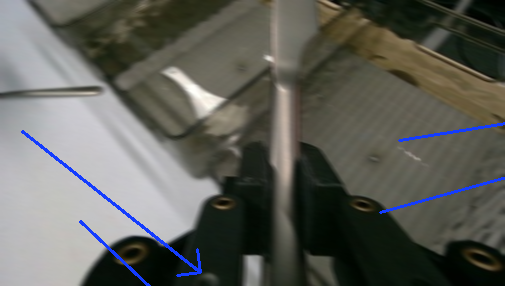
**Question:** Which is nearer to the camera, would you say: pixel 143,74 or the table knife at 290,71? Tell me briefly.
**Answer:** The table knife at 290,71, it seems.

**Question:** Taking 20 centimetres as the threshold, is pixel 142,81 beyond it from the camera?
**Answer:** yes

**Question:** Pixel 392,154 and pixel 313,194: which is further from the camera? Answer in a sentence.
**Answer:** Pixel 392,154 is the farther one.

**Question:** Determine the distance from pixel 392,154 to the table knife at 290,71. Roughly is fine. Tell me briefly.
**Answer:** Just about 16 centimetres.

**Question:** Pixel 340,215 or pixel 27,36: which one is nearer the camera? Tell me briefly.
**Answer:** Should be pixel 340,215.

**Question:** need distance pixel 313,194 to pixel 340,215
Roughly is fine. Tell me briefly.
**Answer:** 1 centimetre or so.

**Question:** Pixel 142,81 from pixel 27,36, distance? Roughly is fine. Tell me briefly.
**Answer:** Somewhere around 21 centimetres.

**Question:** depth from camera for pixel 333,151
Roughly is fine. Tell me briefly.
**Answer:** About 25 centimetres from the camera.

